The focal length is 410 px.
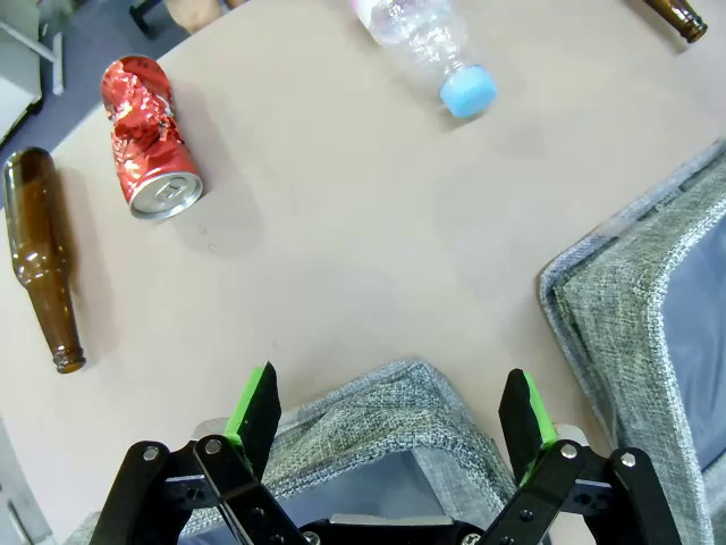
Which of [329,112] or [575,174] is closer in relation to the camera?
[575,174]

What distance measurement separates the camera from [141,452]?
0.088 meters

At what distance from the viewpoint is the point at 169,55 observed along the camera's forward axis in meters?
0.290

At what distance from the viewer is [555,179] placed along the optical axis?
0.770 ft

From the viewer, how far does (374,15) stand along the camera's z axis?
0.230m

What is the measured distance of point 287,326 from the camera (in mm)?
251

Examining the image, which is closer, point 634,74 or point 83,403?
point 634,74

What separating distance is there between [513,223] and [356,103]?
12.8cm

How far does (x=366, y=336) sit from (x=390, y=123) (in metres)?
0.136

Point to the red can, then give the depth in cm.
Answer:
(150,141), 23.1 cm

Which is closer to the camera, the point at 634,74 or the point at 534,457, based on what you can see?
the point at 534,457

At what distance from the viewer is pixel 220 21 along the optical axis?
0.285 m

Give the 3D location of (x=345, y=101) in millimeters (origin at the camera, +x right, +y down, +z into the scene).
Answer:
(-12, -119, 260)

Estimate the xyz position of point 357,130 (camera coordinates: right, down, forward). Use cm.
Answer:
(-0.3, -9.7, 25.6)

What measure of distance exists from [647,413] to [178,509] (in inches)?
6.92

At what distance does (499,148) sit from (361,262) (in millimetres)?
114

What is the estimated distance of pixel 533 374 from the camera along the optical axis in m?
0.227

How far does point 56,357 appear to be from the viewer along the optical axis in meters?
0.249
